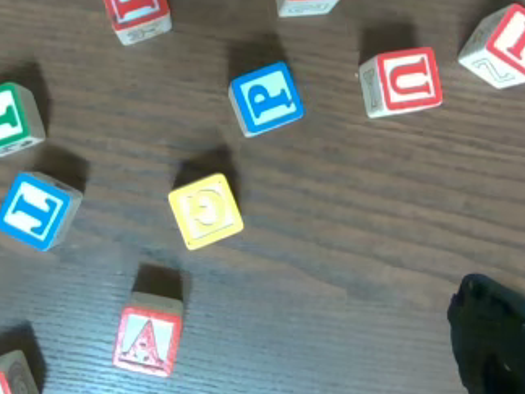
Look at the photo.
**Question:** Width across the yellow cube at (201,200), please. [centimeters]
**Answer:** 3.0 cm

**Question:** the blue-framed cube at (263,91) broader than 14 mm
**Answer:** yep

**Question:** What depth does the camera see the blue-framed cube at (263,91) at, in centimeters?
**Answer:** 26.5 cm

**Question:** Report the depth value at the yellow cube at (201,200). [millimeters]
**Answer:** 261 mm

